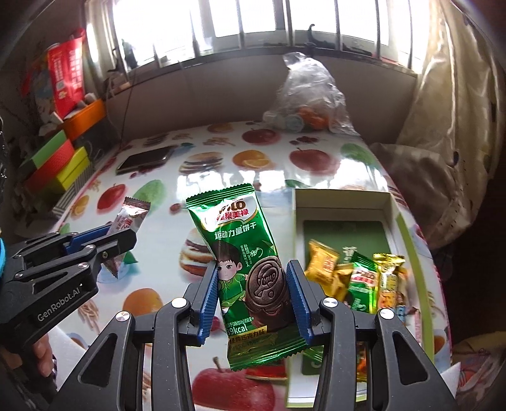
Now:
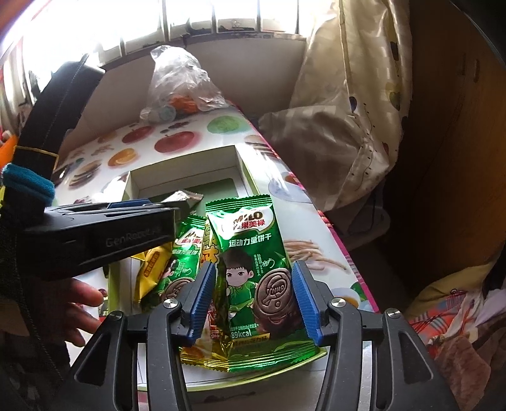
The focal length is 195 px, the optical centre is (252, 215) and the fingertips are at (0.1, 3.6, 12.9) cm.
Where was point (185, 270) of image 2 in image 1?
[360, 306]
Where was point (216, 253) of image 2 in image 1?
[393, 296]
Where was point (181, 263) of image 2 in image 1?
[356, 299]
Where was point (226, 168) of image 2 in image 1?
[374, 209]
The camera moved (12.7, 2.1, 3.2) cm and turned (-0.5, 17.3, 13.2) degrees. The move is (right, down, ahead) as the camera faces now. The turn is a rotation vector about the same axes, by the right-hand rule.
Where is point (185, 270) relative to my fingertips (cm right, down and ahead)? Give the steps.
In image 1: (360, 306)
Lens distortion: too large to triangulate
Estimated depth: about 14.9 cm
Right of the camera: about -5.4 cm
Down from the camera: about 4.6 cm
Offset = (right, down, depth) - fingertips = (-5.4, 4.6, 14.9) - (0.1, 3.6, 12.9) = (-5.5, 1.0, 2.0) cm
If I closed now, would that point be between the fingertips? no
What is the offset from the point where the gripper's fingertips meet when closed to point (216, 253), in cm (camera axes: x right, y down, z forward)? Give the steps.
In image 1: (393, 296)
Lens distortion: too large to triangulate
Estimated depth: about 13.6 cm
Right of the camera = (x - centre x) * depth / focal length = (216 - 252) * 13.6 / 195 = -2.5 cm
Down from the camera = (y - centre y) * depth / focal length = (253 - 215) * 13.6 / 195 = 2.7 cm
Offset = (right, down, depth) - fingertips = (-2.5, 2.7, 13.6) - (0.1, 3.6, 12.9) = (-2.6, -0.9, 0.7) cm
If I closed now, would that point be between the fingertips? maybe
